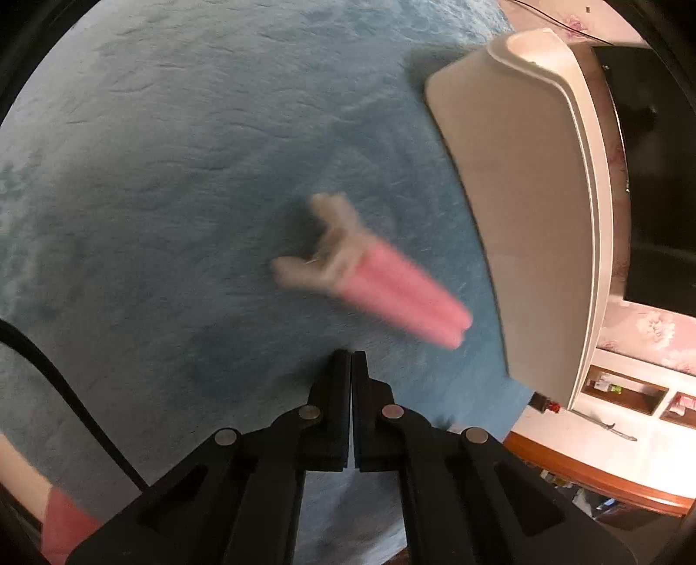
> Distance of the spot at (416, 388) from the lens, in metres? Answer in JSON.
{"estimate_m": 0.148}
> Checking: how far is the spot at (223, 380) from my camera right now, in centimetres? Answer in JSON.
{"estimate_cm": 8.7}
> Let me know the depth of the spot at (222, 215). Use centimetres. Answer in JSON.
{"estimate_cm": 7.8}
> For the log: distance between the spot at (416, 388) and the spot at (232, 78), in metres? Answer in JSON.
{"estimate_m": 0.178}
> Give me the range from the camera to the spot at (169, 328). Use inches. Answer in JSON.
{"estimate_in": 2.9}
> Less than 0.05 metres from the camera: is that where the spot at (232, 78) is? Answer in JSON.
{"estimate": false}
